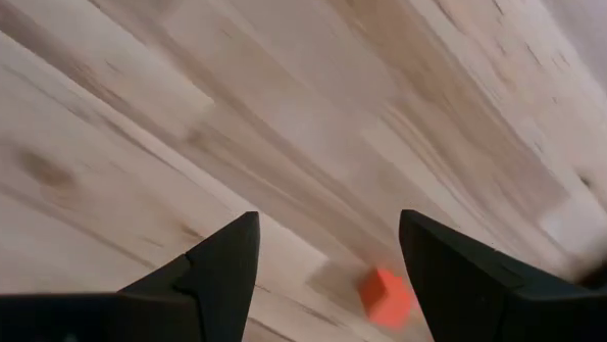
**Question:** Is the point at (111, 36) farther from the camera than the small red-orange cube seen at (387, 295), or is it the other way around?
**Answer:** small red-orange cube seen at (387, 295)

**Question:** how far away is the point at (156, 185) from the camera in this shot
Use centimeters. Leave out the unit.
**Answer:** 22.9

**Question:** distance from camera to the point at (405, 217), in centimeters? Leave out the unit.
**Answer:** 10.5

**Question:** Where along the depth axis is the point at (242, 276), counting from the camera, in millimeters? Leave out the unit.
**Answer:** 84

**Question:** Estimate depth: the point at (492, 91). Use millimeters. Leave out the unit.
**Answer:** 224

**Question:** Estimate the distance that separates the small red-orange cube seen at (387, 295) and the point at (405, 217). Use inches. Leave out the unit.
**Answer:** 6.7

